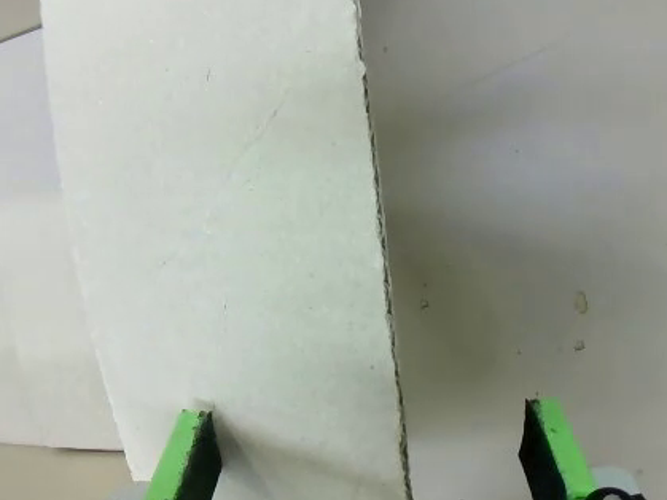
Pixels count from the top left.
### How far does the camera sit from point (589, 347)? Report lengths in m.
0.262 metres

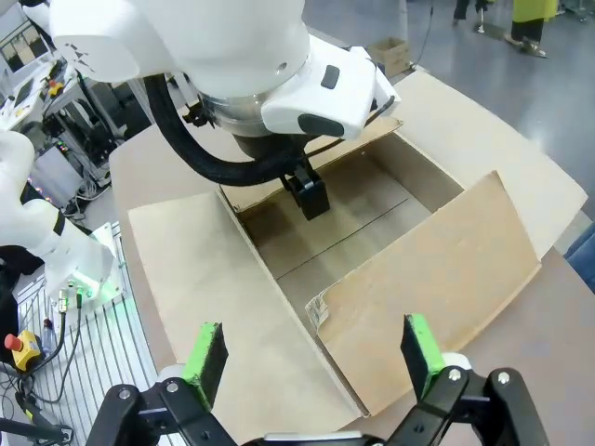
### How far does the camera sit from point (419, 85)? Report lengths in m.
0.471 metres

